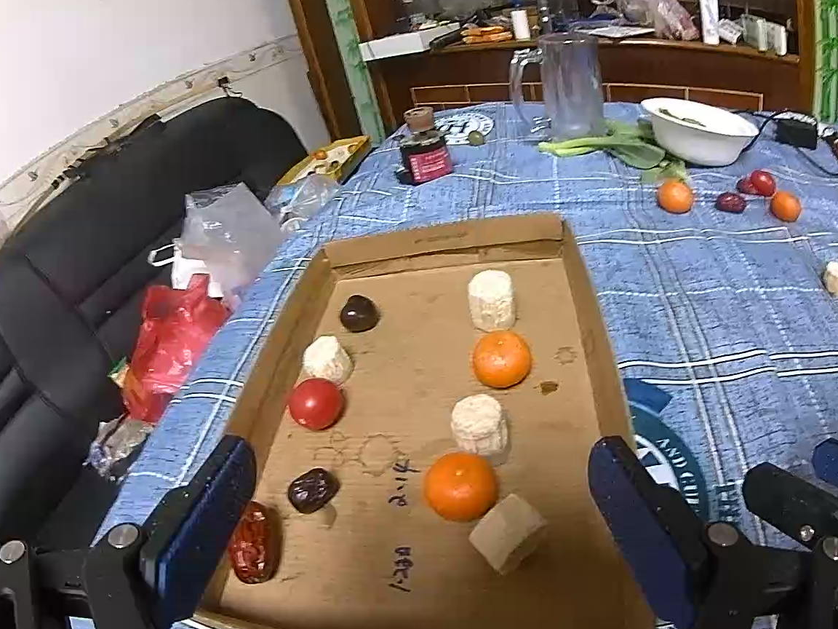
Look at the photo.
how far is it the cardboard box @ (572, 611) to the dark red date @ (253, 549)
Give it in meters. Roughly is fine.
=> Just about 0.15 m.
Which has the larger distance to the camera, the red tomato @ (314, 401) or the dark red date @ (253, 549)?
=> The red tomato, it's more distant.
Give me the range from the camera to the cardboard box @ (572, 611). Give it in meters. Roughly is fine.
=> The depth is 0.15 m.
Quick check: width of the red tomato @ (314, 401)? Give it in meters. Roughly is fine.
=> 0.03 m wide.
